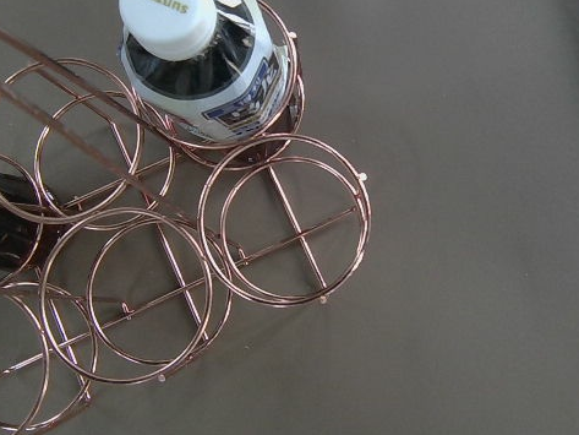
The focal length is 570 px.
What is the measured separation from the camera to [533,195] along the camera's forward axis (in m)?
0.391

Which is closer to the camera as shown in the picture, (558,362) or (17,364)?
(558,362)

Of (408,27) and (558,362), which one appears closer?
(558,362)

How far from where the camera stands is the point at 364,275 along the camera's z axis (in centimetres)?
39.5

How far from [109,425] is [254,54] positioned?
11.12 inches

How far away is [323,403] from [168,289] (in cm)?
13.2

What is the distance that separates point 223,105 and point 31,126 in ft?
0.778

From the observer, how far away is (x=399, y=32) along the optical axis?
41.0 centimetres

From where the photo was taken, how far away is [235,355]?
1.296ft

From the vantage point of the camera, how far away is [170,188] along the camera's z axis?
41.0cm

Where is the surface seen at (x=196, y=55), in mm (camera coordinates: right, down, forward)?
(-37, -64, 226)

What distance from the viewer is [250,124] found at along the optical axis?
28.7 cm

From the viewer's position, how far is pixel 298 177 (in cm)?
40.5

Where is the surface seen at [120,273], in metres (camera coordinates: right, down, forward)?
(-0.117, 0.039, 0.406)

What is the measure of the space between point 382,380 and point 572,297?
5.61 inches

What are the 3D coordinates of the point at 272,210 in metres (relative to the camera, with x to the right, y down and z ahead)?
(-0.012, -0.005, 0.404)

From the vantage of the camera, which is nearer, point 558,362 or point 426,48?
point 558,362

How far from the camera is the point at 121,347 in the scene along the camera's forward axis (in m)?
0.401

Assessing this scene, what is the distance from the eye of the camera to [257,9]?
0.247 m

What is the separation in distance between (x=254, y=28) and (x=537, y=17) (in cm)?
26.5

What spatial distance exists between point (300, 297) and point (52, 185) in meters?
0.195
